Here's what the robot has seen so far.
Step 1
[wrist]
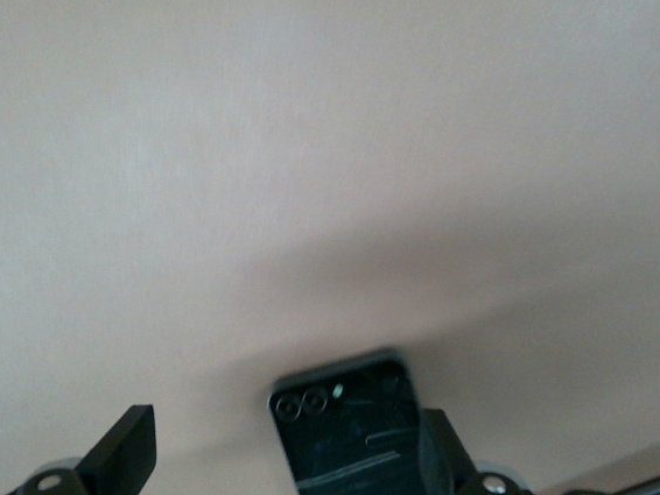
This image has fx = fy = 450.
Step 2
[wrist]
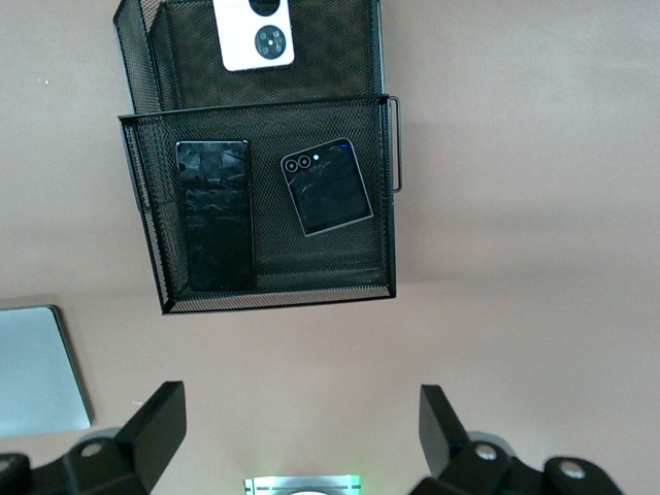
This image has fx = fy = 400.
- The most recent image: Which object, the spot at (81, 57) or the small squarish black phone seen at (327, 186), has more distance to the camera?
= spot at (81, 57)
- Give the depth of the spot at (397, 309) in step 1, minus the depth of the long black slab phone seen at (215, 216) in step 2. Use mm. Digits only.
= -175
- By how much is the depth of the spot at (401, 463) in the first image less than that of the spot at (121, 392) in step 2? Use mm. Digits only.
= 399
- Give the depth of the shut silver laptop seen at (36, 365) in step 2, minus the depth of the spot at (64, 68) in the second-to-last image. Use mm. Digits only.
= 380
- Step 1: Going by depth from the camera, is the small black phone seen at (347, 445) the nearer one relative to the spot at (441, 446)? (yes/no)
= No.
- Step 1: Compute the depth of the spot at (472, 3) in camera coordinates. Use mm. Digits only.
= 217
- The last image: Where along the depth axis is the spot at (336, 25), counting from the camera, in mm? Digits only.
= 475
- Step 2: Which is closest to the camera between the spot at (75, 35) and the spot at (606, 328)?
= spot at (75, 35)
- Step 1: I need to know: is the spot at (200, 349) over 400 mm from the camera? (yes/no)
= No.
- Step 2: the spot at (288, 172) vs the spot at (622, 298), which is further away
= spot at (622, 298)
